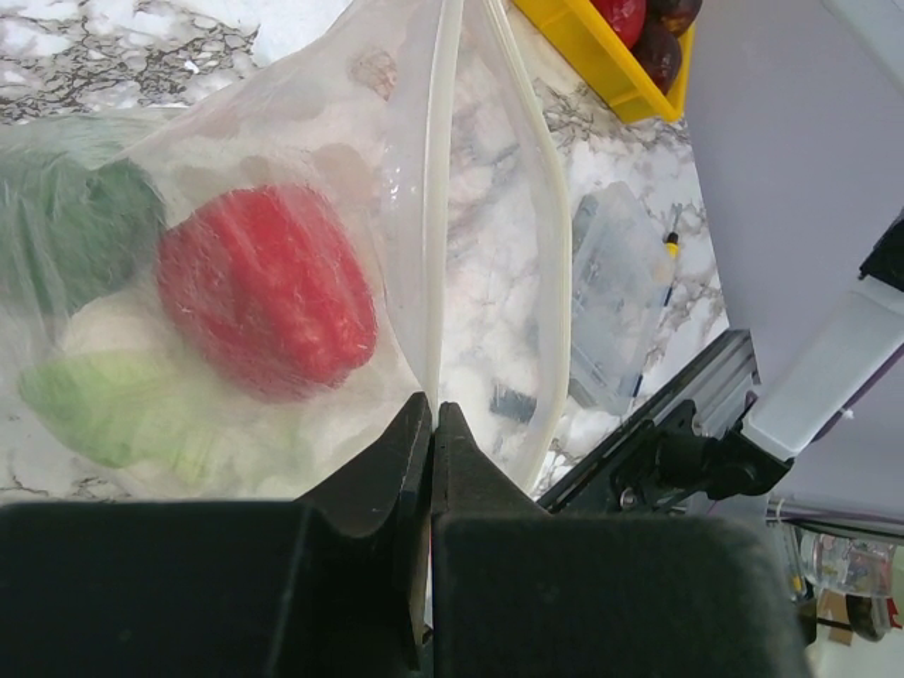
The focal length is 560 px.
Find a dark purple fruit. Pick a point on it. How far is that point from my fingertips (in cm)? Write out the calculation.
Where the fingertips would meet: at (432, 415), depth ≈ 14.9 cm
Dark purple fruit: at (657, 50), depth ≈ 57.1 cm
Forward = object depth − fingertip depth = 57.1 − 14.9 = 42.2 cm
Right of the fingertips ≈ 21.7 cm
Down from the fingertips ≈ -32.7 cm
Straight-line distance = √(forward² + right² + down²) = √(42.2² + 21.7² + (-32.7)²) = 57.6 cm
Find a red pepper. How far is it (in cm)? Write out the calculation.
Pixel: (262, 283)
Opposite edges: (185, 337), (353, 253)
Size in the image = √((353 − 185)² + (337 − 253)²) = 188 px
True size ≈ 7.3 cm
Distance = focal length × true size / size in the image = 560 × 7.3 / 188 = 21.7 cm
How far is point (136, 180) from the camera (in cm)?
21.2
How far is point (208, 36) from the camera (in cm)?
33.3
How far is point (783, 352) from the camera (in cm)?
81.2
